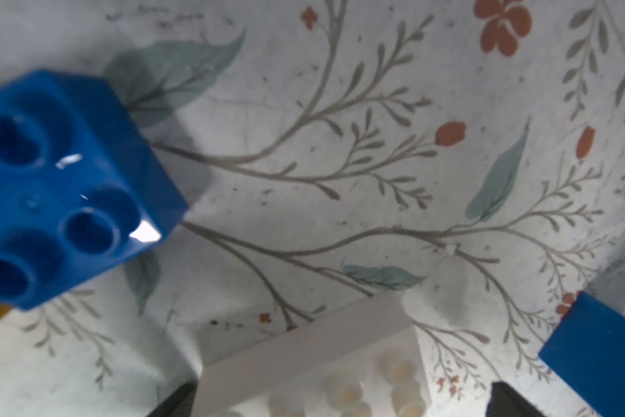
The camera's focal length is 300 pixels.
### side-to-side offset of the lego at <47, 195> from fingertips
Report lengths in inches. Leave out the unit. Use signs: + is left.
2.0

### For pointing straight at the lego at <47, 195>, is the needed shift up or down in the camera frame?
up

